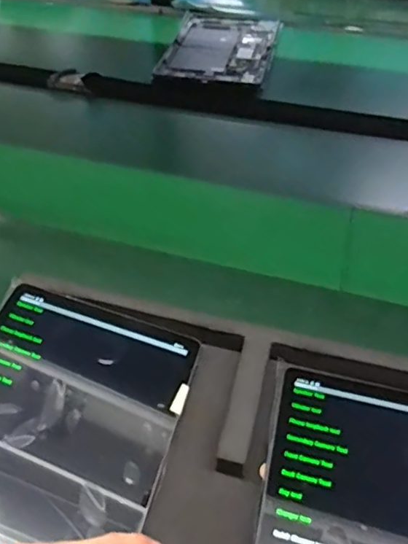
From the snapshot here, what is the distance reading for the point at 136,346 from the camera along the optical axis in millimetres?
426

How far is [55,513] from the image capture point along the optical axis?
0.334 m

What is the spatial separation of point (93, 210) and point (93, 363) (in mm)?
211

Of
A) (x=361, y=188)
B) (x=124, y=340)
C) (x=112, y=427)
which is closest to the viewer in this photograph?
(x=112, y=427)

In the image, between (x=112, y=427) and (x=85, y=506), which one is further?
(x=112, y=427)

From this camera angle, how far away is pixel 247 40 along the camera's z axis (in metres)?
0.869

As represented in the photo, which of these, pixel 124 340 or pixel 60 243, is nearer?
pixel 124 340

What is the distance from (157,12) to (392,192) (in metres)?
0.610

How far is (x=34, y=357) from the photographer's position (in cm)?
40.1

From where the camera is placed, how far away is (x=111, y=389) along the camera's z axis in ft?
1.300

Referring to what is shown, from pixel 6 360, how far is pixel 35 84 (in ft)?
1.835

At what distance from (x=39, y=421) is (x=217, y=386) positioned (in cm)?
13.7

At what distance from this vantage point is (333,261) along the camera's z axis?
534mm

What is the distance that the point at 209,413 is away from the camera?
40.1 cm

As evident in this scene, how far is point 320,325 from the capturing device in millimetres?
468

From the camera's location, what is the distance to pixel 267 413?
38.4cm

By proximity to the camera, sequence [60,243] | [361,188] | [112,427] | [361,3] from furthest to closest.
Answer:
1. [361,3]
2. [361,188]
3. [60,243]
4. [112,427]

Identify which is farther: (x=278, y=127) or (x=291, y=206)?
(x=278, y=127)

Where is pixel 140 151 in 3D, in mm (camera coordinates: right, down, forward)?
(-92, -175, 749)

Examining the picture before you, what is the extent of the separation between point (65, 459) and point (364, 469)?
20.2 centimetres

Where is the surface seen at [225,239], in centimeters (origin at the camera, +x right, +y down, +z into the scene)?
(2.2, -3.4, 54.8)

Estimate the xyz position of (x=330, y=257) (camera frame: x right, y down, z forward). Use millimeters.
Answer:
(128, -15, 537)

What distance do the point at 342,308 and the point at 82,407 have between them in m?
0.240
